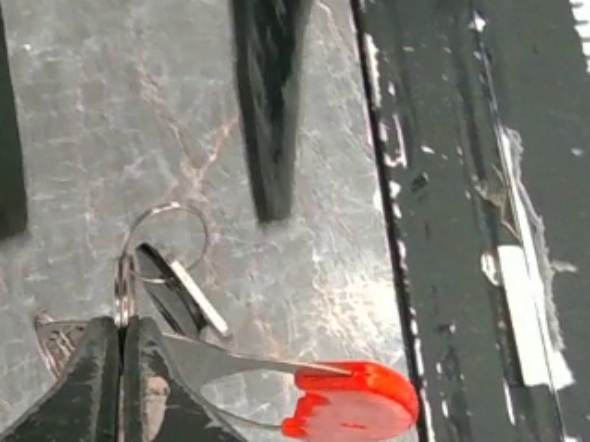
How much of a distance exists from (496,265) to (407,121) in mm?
90

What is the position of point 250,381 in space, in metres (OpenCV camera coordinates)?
(-0.024, 0.081, 0.405)

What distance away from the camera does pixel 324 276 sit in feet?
1.393

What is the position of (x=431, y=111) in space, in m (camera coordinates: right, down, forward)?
(0.071, -0.059, 0.457)

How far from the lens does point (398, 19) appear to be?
477mm

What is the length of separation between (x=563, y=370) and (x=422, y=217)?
0.323 feet

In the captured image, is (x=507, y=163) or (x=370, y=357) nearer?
(x=370, y=357)

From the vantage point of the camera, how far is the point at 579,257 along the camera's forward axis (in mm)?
430

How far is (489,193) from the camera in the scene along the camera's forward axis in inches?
17.33

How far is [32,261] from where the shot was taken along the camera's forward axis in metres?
0.422

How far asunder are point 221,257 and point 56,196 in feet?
0.327

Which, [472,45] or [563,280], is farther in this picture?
[472,45]

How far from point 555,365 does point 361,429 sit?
24.1 cm

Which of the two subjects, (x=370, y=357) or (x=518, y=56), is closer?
(x=370, y=357)

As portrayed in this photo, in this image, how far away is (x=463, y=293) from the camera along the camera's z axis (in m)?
0.422

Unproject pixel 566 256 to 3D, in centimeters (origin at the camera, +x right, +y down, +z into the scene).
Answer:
(13.1, 1.8, 42.9)

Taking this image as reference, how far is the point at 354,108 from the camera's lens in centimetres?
45.7

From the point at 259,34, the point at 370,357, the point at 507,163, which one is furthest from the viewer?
the point at 507,163

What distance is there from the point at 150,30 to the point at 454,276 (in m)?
0.222

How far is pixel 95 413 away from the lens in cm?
9.6

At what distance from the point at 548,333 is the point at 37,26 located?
1.087 feet

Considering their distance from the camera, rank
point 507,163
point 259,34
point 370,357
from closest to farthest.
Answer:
point 259,34
point 370,357
point 507,163

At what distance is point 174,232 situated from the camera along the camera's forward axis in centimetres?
43.0
